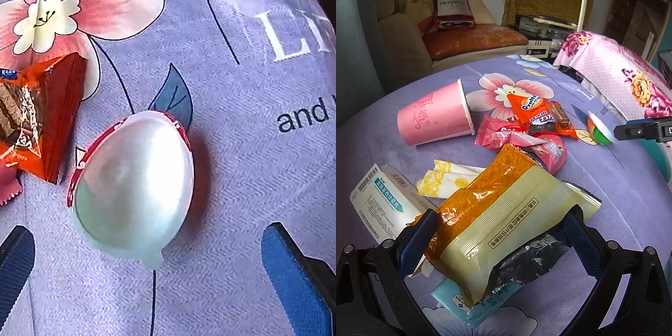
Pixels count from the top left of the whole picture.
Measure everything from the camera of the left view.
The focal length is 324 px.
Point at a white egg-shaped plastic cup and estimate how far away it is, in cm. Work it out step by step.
Pixel: (135, 183)
Edges: (100, 250), (170, 117)
Size in pixels = sqrt((170 - 100)^2 + (250 - 117)^2) = 150 px
Actual size: about 7.2 cm
Depth = focal length * actual size / size in pixels = 324 * 7.2 / 150 = 15.6 cm
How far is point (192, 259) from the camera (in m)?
0.151
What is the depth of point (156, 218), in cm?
14.9
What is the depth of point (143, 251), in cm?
13.9
